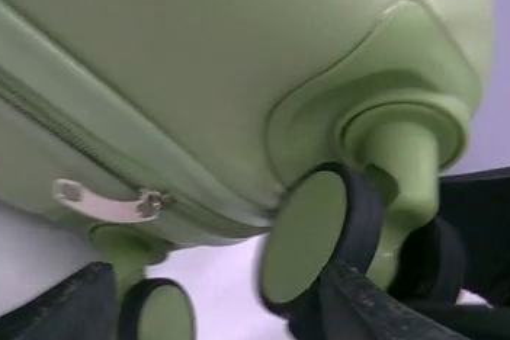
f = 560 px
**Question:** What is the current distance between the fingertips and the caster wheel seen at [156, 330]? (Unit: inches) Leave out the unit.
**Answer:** 4.7

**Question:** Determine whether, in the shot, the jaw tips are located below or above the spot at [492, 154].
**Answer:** below

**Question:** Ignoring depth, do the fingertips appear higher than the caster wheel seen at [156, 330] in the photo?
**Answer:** yes

